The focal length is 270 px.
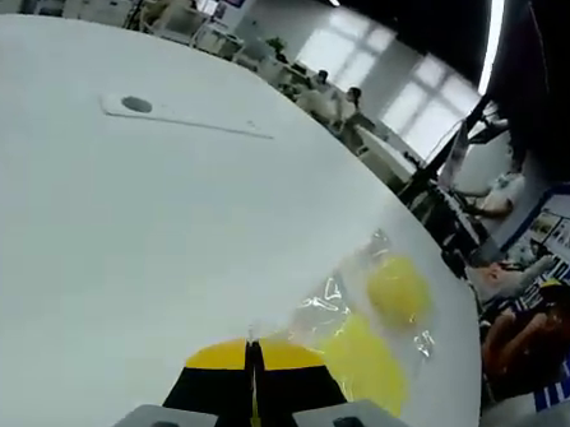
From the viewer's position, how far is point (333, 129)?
395.9 centimetres

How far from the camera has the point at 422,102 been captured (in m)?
4.07

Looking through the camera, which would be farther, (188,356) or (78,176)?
(78,176)

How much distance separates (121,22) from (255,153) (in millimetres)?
2956

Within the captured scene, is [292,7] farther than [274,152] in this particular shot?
Yes

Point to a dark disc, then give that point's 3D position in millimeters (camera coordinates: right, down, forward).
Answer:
(135, 105), at (-178, -134, 274)

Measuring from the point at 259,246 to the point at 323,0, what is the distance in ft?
20.91

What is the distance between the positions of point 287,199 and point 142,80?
29.1cm

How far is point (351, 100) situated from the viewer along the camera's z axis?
12.410 feet

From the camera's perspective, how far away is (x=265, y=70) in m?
3.75

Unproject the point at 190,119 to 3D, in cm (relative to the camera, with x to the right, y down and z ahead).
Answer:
(-12.3, -12.7, 32.9)

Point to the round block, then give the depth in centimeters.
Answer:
[397, 288], 25.1 centimeters

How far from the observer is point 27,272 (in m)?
0.09

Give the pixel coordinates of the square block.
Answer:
(362,361)

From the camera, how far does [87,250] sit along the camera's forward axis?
0.405 ft

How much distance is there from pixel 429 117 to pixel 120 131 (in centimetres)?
496.7

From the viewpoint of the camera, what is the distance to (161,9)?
1.89 m

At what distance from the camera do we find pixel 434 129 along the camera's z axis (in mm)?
4050

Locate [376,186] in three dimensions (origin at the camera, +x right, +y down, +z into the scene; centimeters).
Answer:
(24.8, -7.1, 69.7)

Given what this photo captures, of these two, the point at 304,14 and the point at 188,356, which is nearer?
the point at 188,356
